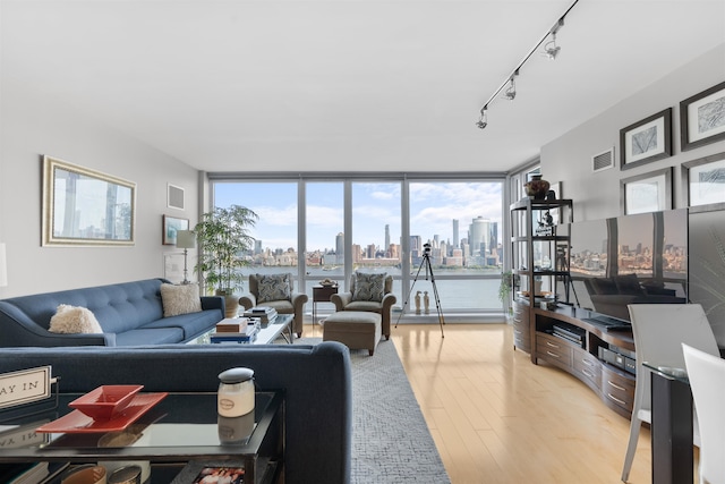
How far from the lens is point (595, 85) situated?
2922mm

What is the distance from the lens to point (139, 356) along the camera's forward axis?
135 centimetres

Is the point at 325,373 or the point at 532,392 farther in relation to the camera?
the point at 532,392

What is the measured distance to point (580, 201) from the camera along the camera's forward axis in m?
3.91

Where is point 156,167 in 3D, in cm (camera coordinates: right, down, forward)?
(-272, -99, 467)

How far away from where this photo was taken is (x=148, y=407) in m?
1.16

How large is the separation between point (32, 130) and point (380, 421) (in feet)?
11.8

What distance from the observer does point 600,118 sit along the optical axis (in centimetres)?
354

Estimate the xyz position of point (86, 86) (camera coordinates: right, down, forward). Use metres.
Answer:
(-2.24, -1.26, 2.87)

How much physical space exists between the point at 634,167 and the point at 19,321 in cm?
496

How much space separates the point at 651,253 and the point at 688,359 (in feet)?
5.38

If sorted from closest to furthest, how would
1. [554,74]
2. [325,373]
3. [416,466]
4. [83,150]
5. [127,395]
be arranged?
1. [127,395]
2. [325,373]
3. [416,466]
4. [554,74]
5. [83,150]

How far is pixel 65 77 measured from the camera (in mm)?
2717

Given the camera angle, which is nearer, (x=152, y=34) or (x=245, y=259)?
(x=152, y=34)

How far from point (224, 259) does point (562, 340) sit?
14.8 feet

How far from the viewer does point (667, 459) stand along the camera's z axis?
151 centimetres

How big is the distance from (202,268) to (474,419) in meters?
4.18

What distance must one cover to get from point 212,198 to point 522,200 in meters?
4.86

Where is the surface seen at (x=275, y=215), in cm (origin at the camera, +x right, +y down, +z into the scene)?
(-149, -45, 608)

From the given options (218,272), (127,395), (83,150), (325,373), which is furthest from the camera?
(218,272)

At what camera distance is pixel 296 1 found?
1.92m

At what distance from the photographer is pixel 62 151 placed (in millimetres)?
3191
